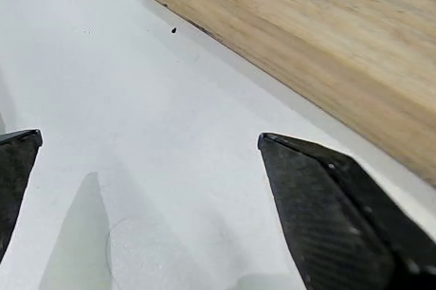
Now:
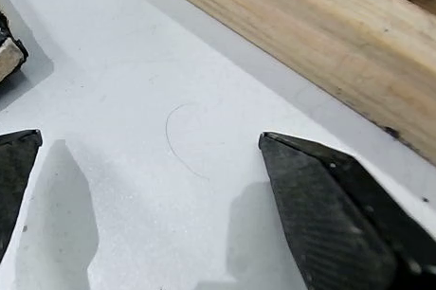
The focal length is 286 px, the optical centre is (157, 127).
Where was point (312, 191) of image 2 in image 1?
on the gripper
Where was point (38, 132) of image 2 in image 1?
on the gripper
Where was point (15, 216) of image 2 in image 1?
on the gripper
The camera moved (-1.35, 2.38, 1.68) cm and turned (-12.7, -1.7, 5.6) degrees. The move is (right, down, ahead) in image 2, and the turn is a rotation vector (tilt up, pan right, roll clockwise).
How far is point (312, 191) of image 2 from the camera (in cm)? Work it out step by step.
Match in image 1: it moves with the camera, so can't triangulate
Depth ~ 7.0 cm
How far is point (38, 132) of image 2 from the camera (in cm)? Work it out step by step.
Match in image 1: it moves with the camera, so can't triangulate
Depth ~ 9.0 cm
